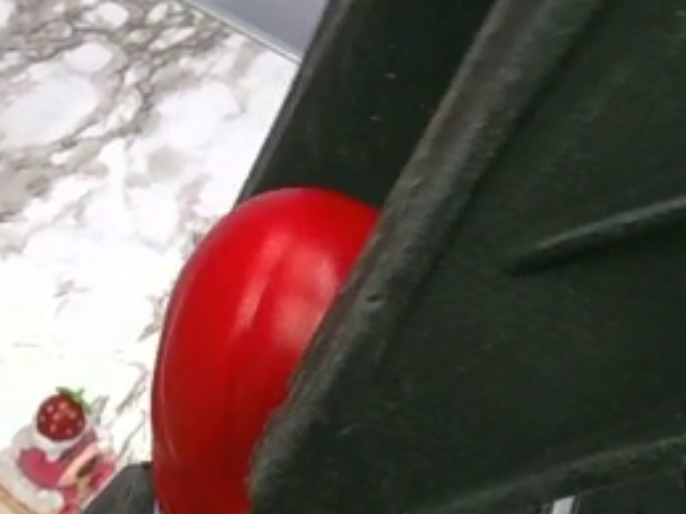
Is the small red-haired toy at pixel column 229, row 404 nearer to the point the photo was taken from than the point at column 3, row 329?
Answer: Yes.
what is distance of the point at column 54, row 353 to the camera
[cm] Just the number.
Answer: 52.7
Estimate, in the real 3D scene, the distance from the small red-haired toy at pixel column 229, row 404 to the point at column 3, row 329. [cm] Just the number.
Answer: 45.1
